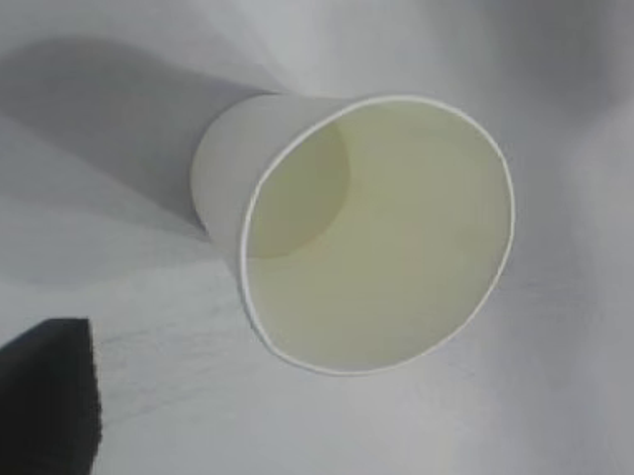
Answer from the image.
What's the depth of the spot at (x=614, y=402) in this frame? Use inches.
13.6 inches
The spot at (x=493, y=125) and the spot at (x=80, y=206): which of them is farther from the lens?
the spot at (x=493, y=125)
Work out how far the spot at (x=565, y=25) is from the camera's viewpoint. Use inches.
11.3 inches
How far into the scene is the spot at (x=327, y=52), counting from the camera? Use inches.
10.1 inches
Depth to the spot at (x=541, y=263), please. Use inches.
12.2 inches
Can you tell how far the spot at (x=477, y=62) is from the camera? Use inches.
11.0 inches
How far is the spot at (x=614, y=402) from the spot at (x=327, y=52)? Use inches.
7.6 inches
